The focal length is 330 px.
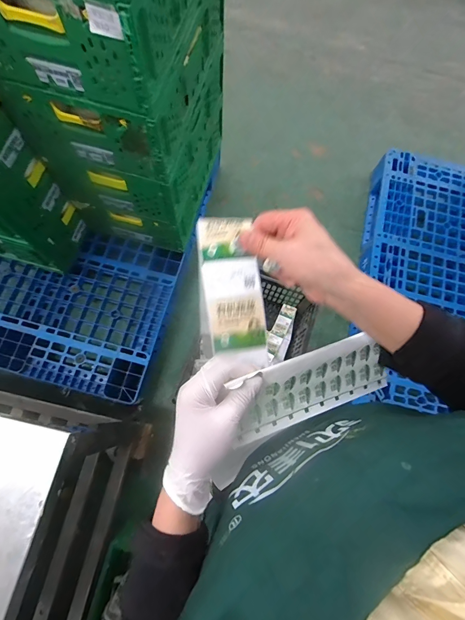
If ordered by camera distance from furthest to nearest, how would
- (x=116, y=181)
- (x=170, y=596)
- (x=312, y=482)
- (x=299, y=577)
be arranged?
(x=116, y=181) → (x=170, y=596) → (x=312, y=482) → (x=299, y=577)

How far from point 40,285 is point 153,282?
43.7 cm

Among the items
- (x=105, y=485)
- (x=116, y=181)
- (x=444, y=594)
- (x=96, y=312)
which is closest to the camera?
(x=444, y=594)

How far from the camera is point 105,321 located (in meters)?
1.259

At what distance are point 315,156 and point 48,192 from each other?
1279mm

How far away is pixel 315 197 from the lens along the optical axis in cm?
155.0

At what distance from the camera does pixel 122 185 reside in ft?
3.197

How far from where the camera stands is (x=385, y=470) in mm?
230

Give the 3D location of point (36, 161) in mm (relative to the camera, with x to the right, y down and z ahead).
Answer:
(-570, -433, 952)

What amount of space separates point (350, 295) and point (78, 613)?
51.96 inches

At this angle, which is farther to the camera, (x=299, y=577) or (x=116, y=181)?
(x=116, y=181)

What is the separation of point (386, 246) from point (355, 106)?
3.132 feet

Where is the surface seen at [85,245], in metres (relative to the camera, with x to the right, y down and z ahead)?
(-0.577, -0.254, 1.289)

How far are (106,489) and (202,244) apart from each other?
1088 mm

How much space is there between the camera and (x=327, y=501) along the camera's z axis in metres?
0.228

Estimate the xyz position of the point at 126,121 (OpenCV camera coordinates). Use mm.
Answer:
(-242, -429, 746)

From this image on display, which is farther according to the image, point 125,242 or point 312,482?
point 125,242

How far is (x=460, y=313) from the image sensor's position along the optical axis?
1.309 metres

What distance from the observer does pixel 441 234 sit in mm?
1436

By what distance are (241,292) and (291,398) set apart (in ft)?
0.432

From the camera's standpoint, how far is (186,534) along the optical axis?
298mm

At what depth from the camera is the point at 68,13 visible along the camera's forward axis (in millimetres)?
547

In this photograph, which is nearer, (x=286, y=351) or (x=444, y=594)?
(x=444, y=594)
